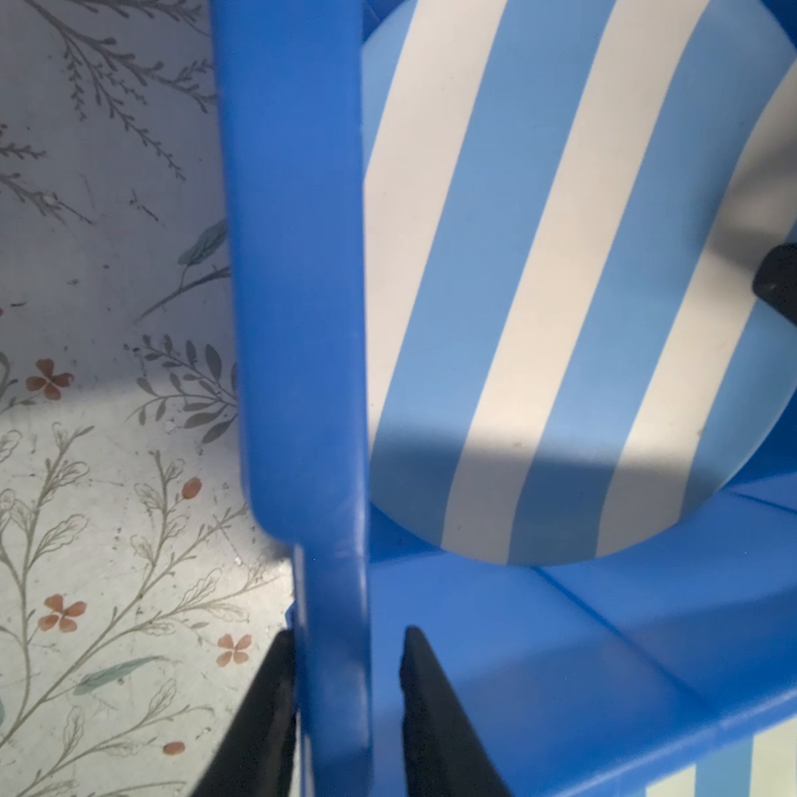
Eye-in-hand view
Teleop check — nudging the hand 24cm forward, would it still be short of the blue-and-white striped round plate at <600, 153>? Return a boolean. False
Teleop check — nudging the hand 1.3cm forward, would it still be short of the plastic bin at <618, 665>? Return a boolean. True
In the gripper's camera frame: up or down to point at the plastic bin at <618, 665>? down
Teleop question: on the wrist feed, do I drive up or down to aim at the blue-and-white striped round plate at <600, 153>? up
From the wrist camera, does the plastic bin at <618, 665> show up left or right of the gripper? right
Which way is the blue-and-white striped round plate at <600, 153> from the fingertips, left or right, and how far in cm? Number only. Positive means right. 8.9
